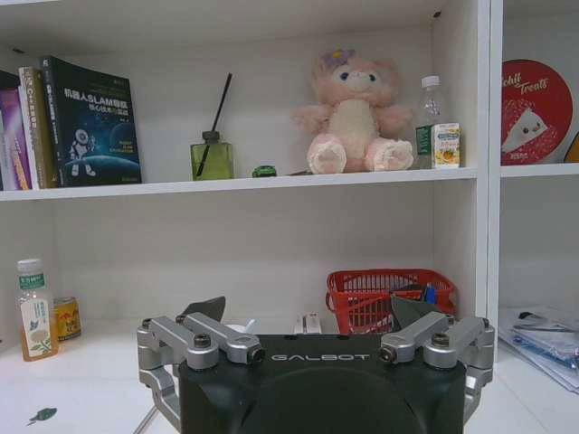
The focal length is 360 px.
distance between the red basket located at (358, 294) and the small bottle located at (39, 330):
25.4 inches
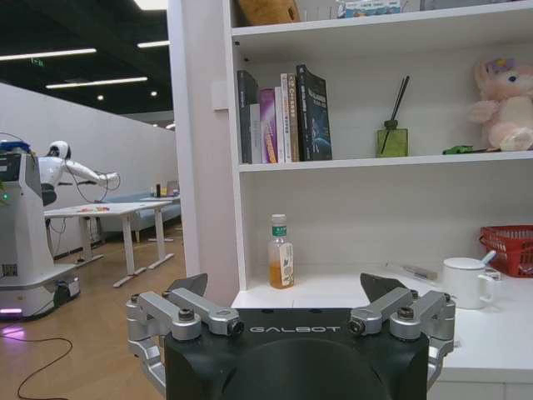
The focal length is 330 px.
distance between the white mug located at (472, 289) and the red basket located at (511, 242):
11.1 inches
